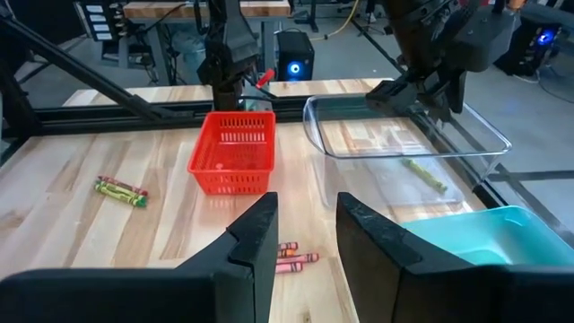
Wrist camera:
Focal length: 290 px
Between point 146,38 and point 66,191, the lens is nearest to point 66,191.
The photo places point 448,95 at a depth of 36.3 centimetres.
Between point 144,54 and point 433,22, the nearer to the camera turns out to be point 433,22.
Straight-line distance, point 457,197 to point 144,54: 184.3 centimetres.
